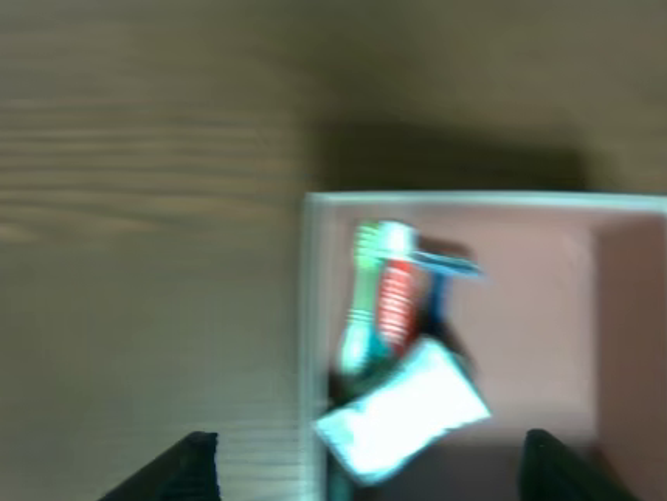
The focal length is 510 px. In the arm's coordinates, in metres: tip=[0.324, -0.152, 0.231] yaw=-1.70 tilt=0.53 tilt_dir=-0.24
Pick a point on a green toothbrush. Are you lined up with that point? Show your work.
Green toothbrush: pixel (359, 335)
Going straight down, the gripper lands at: (331, 354)
Offset right in the image ≈ 0.017 m
Offset up in the image ≈ 0.013 m
Image right, in the arm's axes = (cos(yaw), sin(yaw)) = (cos(-1.70), sin(-1.70)) = (-0.129, -0.992)
Image up, in the arm's axes = (-sin(yaw), cos(yaw)) = (0.992, -0.129)
Move = offset right * image right + offset up * image up = 0.017 * (-0.129, -0.992) + 0.013 * (0.992, -0.129) = (0.011, -0.019) m
Target = tip + move = (0.324, -0.152) + (0.011, -0.019) = (0.335, -0.171) m
Distance to move = sqrt(0.011^2 + (-0.019)^2) = 0.022 m
Lined up (within 0.02 m)? 0.022 >= 0.02, so no
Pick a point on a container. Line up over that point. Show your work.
Container: pixel (573, 326)
Going straight down, the gripper lands at: (331, 354)
Offset right in the image ≈ 0.165 m
Offset up in the image ≈ 0.020 m
Image right, in the arm's axes = (cos(yaw), sin(yaw)) = (cos(-1.70), sin(-1.70)) = (-0.129, -0.992)
Image up, in the arm's axes = (-sin(yaw), cos(yaw)) = (0.992, -0.129)
Move = offset right * image right + offset up * image up = 0.165 * (-0.129, -0.992) + 0.020 * (0.992, -0.129) = (-0.001, -0.166) m
Target = tip + move = (0.324, -0.152) + (-0.001, -0.166) = (0.323, -0.318) m
Distance to move = sqrt((-0.001)^2 + (-0.166)^2) = 0.166 m
Lined up before moving (within 0.02 m)? 0.166 >= 0.02, so no
